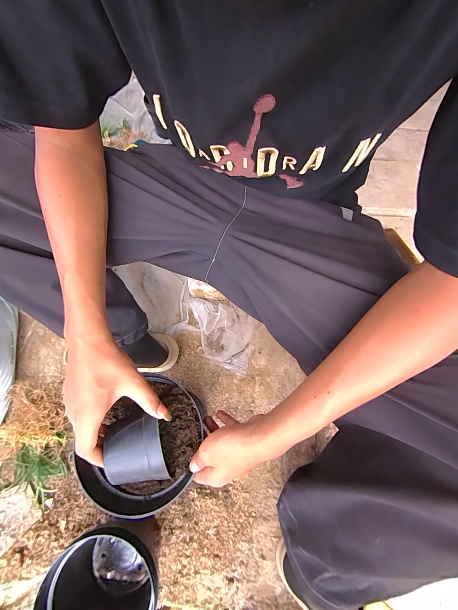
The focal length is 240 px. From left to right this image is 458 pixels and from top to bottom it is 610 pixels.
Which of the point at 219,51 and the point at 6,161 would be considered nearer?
the point at 219,51

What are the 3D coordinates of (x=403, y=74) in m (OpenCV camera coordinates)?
(0.108, -0.143, 0.148)

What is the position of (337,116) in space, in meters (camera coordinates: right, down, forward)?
(0.079, -0.137, 0.175)

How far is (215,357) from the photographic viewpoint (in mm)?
597

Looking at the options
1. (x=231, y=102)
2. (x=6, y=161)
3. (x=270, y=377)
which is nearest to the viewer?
(x=231, y=102)

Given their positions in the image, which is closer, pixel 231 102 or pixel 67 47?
pixel 231 102

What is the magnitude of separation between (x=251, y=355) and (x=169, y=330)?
8.40 inches

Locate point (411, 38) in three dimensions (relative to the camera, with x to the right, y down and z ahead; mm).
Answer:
(100, -147, 132)

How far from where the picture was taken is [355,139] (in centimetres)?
19.3

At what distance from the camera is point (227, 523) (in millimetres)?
505

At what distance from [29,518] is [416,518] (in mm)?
688

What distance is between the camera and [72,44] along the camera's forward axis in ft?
0.625

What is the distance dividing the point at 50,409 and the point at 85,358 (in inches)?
16.08

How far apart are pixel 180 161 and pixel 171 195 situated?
0.211ft

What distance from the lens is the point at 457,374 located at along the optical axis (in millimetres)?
219

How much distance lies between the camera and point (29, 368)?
23.53 inches

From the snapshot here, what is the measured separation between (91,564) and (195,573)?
0.646 ft

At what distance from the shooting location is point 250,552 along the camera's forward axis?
489 millimetres

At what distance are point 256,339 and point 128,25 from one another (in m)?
0.544

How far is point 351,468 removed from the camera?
1.118 feet

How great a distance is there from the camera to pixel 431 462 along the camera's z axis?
0.230 metres

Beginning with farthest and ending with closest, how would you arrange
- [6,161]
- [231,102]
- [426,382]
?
1. [6,161]
2. [426,382]
3. [231,102]
